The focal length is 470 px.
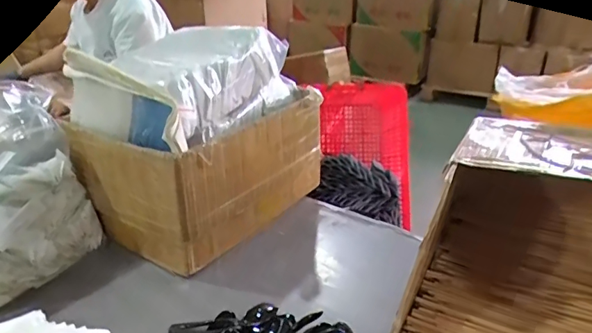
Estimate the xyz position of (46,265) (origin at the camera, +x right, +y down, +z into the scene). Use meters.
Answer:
(-0.399, 0.158, 0.747)

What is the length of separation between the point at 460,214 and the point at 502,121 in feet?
0.54

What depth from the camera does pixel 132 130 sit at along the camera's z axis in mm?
749

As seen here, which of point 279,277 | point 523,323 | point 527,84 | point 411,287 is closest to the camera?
point 411,287

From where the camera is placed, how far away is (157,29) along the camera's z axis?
1.37 meters

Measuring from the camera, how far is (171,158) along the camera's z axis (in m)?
0.67

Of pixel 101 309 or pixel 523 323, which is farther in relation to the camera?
pixel 101 309

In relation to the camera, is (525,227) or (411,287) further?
(525,227)

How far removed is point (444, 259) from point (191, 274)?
0.40 meters

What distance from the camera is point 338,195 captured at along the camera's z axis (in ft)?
5.54

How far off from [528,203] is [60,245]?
0.74 metres

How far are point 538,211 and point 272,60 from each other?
537mm

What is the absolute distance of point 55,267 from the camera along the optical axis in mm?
759

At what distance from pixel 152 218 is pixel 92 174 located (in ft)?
0.50

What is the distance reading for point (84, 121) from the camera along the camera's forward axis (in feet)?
2.57

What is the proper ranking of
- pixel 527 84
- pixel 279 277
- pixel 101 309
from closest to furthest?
pixel 101 309, pixel 279 277, pixel 527 84

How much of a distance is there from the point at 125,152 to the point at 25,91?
0.756 ft

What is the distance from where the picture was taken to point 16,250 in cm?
71.2

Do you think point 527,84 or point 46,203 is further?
point 527,84

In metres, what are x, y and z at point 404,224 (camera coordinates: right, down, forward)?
(0.380, 0.204, 1.645)

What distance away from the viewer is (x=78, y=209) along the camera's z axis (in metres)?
0.79

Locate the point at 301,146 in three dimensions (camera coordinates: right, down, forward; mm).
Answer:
(12, -41, 941)

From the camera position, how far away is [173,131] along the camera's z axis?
0.66 m
